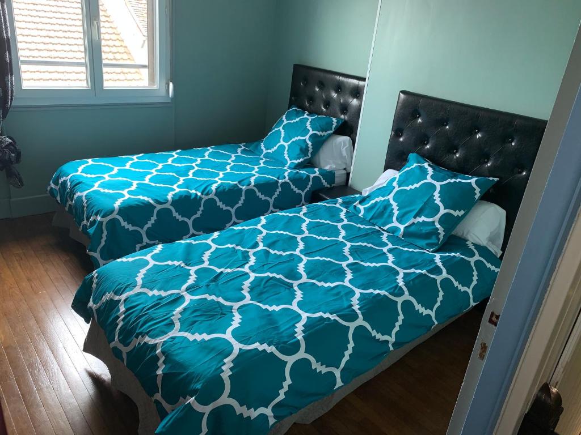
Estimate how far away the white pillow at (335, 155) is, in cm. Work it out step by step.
Endpoints: (313, 157), (353, 157)
Real span ≈ 29.7 cm
Span in pixels = 353 − 313 = 40 px
Focal length ≈ 440 px
Distance from the camera = focal length × real span ÷ span in pixels = 440 × 29.7 ÷ 40 = 326.7 cm
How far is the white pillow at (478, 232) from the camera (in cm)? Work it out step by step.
Endpoints: (453, 230), (501, 254)
Real span ≈ 28.6 cm
Span in pixels = √((501 − 453)² + (254 − 230)²) = 54 px
Distance from the camera = focal length × real span ÷ span in pixels = 440 × 28.6 ÷ 54 = 233.0 cm
